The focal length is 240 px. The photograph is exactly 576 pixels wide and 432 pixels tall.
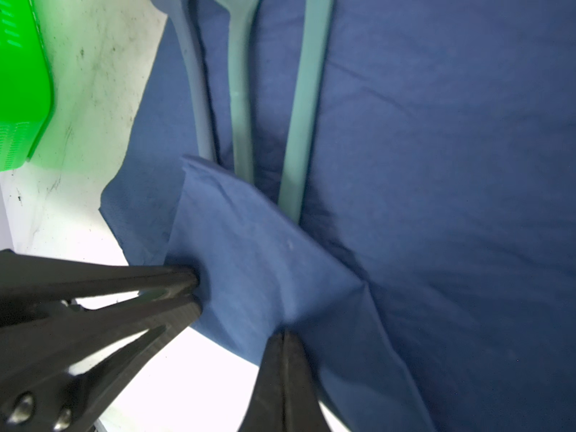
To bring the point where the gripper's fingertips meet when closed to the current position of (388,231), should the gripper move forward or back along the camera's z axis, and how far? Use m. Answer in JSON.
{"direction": "back", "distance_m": 0.026}

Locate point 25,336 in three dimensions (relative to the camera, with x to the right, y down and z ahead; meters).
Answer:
(-0.085, 0.036, 0.076)

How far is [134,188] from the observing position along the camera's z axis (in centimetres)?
14.3

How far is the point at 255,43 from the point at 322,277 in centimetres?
7.6

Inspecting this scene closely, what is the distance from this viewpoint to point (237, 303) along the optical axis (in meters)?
0.10

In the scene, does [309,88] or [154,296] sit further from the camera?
[154,296]

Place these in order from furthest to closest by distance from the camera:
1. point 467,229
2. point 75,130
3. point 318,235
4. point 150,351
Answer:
point 75,130 > point 150,351 > point 318,235 > point 467,229

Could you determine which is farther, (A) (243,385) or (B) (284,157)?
(A) (243,385)

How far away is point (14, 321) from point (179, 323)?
0.06 metres

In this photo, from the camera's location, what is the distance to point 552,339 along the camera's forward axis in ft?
0.18

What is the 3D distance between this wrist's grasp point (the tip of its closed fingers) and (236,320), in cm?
2.1

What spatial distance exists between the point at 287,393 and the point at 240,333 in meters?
0.04

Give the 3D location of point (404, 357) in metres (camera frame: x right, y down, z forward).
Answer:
(0.033, 0.038, 0.072)

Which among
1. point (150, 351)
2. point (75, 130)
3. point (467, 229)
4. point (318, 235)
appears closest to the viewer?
point (467, 229)

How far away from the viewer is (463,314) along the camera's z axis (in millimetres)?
64

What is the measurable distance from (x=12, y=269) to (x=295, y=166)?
0.376 ft

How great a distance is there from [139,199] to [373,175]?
0.14 metres

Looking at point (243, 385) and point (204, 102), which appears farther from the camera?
point (243, 385)

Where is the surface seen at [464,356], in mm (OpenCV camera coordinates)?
(46, 34, 65)

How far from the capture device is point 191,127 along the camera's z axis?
0.11m

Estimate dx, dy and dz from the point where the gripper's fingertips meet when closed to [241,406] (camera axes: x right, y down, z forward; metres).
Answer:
(-0.020, 0.044, 0.031)

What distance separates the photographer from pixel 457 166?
0.06m

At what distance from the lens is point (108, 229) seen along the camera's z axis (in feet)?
0.60

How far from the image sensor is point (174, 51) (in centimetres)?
10.4

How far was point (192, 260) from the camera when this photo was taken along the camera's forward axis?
0.11 m

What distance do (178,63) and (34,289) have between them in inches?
4.02

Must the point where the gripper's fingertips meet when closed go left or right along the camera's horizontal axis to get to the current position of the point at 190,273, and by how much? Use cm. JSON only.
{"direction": "left", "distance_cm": 4.2}
